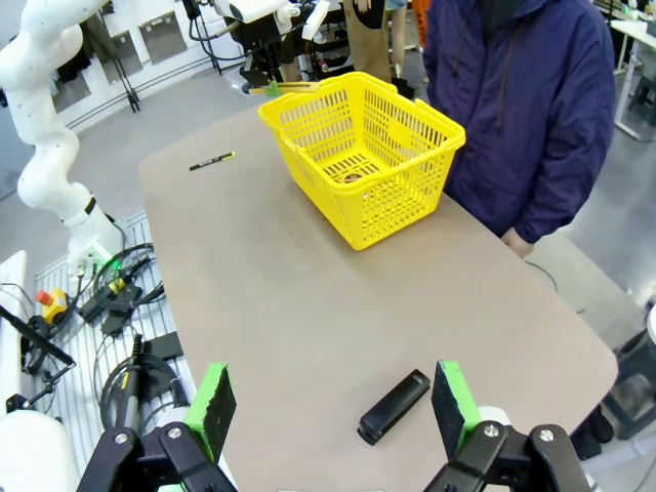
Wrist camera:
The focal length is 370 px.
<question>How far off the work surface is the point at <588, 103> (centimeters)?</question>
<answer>approximately 27.3 centimeters</answer>
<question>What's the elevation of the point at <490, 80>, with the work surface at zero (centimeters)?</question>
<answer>approximately 25.6 centimeters</answer>
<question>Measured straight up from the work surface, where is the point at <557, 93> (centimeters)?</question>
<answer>approximately 26.9 centimeters</answer>
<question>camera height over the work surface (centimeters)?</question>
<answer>approximately 52.7 centimeters</answer>
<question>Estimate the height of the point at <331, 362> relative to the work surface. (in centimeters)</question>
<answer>approximately 0.0 centimeters</answer>
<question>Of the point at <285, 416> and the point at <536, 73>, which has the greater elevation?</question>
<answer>the point at <536, 73></answer>
